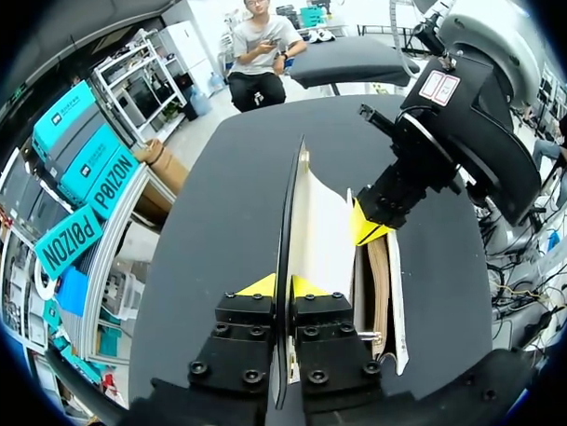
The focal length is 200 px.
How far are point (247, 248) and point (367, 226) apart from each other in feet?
0.77

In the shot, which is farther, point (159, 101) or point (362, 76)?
point (159, 101)

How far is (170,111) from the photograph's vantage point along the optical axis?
2932 millimetres

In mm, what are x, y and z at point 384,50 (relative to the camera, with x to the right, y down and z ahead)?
(657, -1046, 825)

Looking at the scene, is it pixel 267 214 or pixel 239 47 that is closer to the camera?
pixel 267 214

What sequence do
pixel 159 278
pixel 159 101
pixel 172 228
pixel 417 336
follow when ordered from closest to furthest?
pixel 417 336 < pixel 159 278 < pixel 172 228 < pixel 159 101

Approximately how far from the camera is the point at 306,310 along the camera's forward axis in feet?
0.27

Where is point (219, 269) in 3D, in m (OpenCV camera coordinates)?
(-0.116, 0.103, 0.334)

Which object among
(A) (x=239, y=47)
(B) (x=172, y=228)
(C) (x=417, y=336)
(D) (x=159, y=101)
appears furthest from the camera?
(D) (x=159, y=101)

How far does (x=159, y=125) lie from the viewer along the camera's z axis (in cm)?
281.4

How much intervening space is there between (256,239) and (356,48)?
1427mm

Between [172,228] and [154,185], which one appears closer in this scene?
[172,228]

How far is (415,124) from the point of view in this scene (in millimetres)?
86

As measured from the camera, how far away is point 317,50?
3.412 feet

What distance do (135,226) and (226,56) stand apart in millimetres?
4393

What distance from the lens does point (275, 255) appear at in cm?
32.0

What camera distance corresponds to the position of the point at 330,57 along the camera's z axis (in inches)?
34.35

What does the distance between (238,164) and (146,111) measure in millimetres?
2982

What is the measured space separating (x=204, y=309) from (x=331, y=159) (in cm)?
38.7

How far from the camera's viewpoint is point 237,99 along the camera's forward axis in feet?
4.26

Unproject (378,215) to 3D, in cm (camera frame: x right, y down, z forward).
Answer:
(7.5, 0.3, 14.4)

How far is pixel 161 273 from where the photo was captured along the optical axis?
1.198ft

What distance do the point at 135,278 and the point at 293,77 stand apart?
1.45 metres
